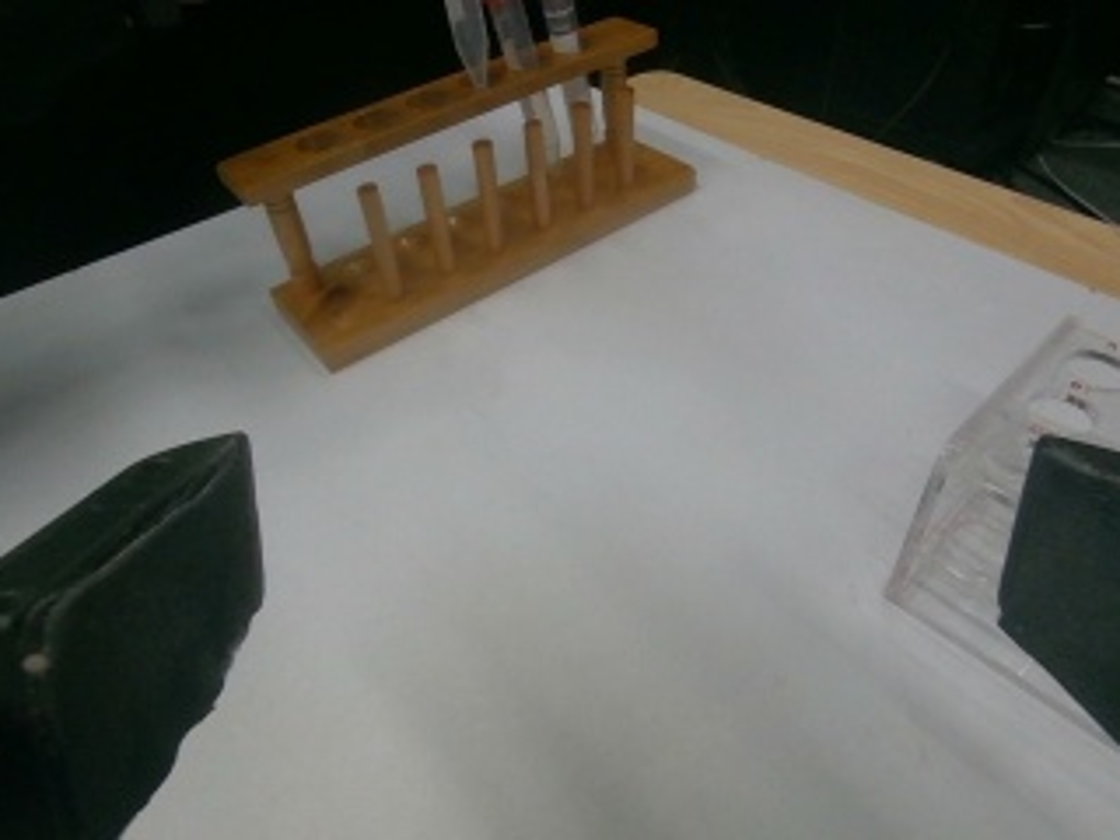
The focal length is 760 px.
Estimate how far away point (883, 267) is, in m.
0.381
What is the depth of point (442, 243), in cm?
37.1
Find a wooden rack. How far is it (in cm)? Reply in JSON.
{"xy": [355, 302], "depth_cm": 37.6}
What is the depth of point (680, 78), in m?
0.623
